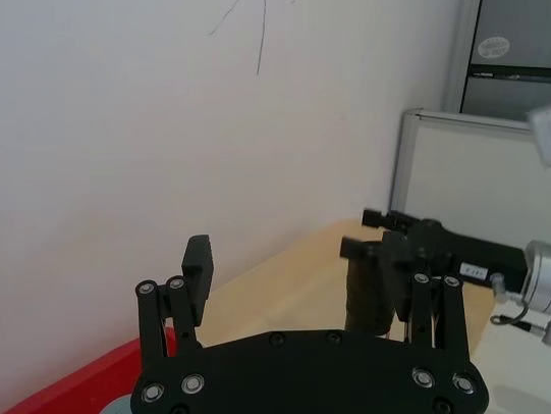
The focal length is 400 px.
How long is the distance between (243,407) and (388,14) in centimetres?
65.9

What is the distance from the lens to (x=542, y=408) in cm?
43.9

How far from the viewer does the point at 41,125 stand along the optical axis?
296 millimetres

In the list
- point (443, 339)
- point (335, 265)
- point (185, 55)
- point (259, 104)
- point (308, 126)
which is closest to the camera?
point (443, 339)

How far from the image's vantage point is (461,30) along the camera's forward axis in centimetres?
87.3

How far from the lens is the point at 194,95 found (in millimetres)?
390

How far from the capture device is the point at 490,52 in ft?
2.892

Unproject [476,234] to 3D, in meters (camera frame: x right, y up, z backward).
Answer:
(0.393, -0.053, -0.774)

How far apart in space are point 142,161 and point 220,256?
18.0 centimetres

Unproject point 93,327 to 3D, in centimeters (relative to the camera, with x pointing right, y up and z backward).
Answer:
(-17.4, -11.5, -38.8)

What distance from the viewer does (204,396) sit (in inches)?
4.15

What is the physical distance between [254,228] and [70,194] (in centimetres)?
25.6

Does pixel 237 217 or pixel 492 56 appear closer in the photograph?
pixel 237 217

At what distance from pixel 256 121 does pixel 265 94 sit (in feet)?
0.111

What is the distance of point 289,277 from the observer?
58.2cm

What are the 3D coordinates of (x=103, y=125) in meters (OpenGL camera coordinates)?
(-0.142, 0.067, -0.331)

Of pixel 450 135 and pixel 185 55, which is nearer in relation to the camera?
pixel 185 55

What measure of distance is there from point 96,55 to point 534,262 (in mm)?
378

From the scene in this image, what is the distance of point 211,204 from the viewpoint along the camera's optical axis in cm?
46.3

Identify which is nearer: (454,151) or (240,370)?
(240,370)

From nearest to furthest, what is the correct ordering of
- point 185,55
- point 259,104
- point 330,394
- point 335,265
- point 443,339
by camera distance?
point 330,394 → point 443,339 → point 185,55 → point 259,104 → point 335,265

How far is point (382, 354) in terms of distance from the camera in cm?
11.7

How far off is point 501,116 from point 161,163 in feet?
2.745
